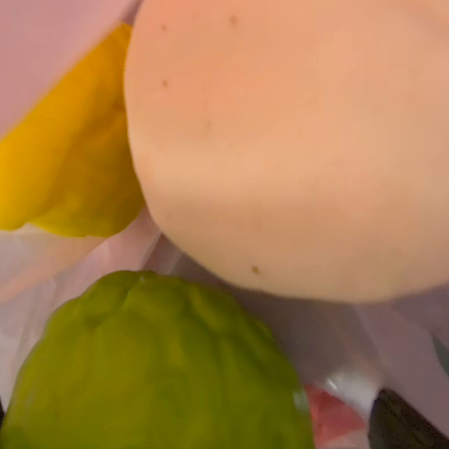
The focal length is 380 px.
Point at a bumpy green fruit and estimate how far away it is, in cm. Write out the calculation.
Pixel: (147, 337)
Edge pixels: (9, 406), (309, 406)
Size in the image = 309 - 9 = 300 px
Real size ~ 6.8 cm
Depth = focal length * real size / size in the image = 380 * 6.8 / 300 = 8.6 cm
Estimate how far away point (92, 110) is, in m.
0.084
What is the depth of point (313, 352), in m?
0.114
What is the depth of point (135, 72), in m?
0.066
